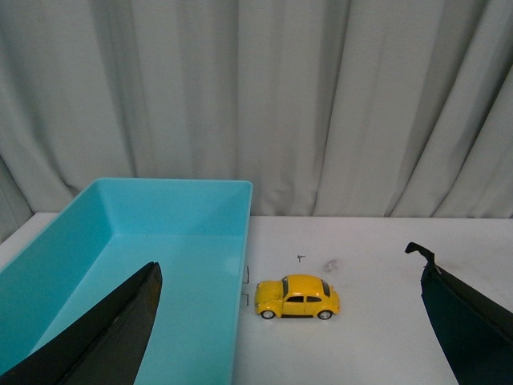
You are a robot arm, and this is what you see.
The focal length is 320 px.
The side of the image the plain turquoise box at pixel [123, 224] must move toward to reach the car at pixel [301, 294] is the right.
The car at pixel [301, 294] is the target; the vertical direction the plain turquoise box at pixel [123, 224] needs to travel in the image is down.
